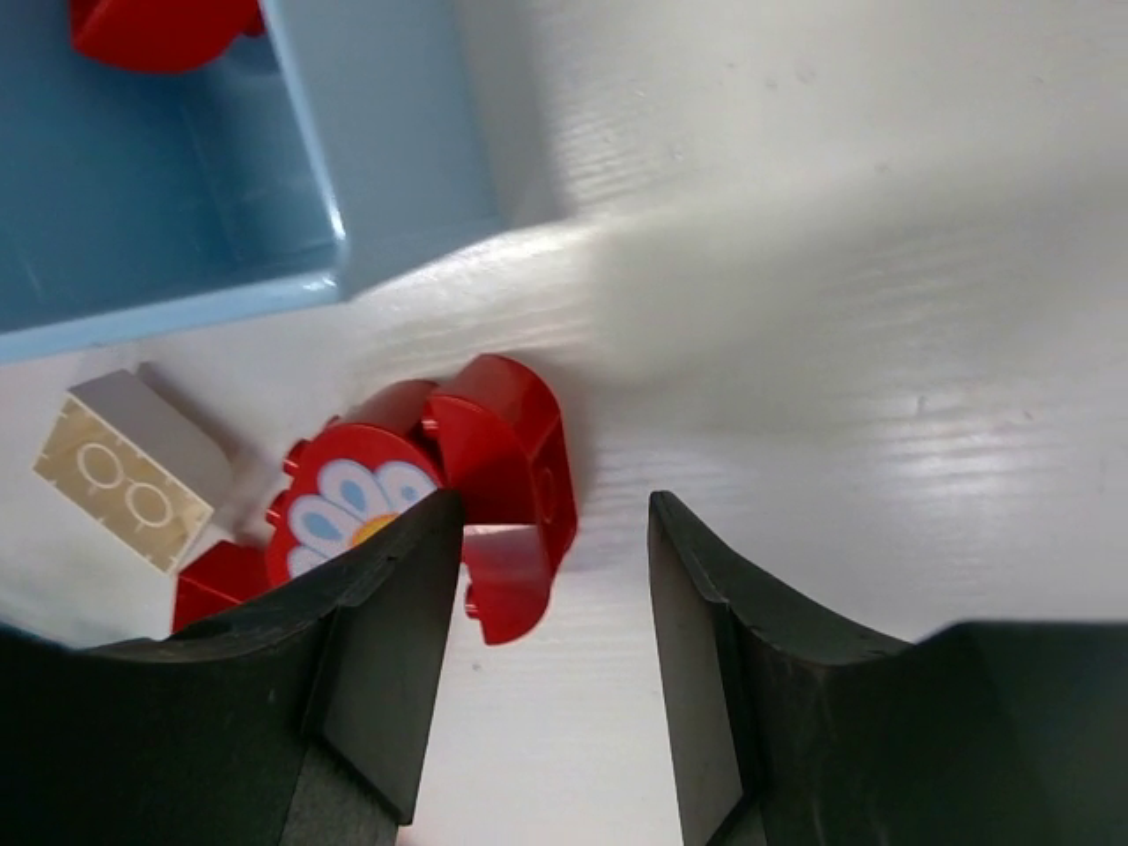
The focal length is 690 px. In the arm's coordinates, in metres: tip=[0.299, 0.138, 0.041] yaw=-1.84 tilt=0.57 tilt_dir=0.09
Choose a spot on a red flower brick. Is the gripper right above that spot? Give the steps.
Red flower brick: at (362, 499)
Spot straight below the gripper: (553, 505)
Error right in the image ≈ -0.043 m
Error up in the image ≈ -0.002 m
Image right, in the arm's axes = (cos(yaw), sin(yaw)) = (cos(-1.84), sin(-1.84)) = (-0.266, -0.964)
Image up, in the arm's axes = (-sin(yaw), cos(yaw)) = (0.964, -0.266)
Move = error right × image right + error up × image up = -0.043 × (-0.266, -0.964) + (-0.002) × (0.964, -0.266) = (0.010, 0.042) m
Goal = tip + move = (0.299, 0.138) + (0.010, 0.042) = (0.309, 0.180) m
Distance to move = √(0.010² + 0.042²) = 0.043 m
Lined up (within 0.02 m)? 0.043 ≥ 0.02, so no
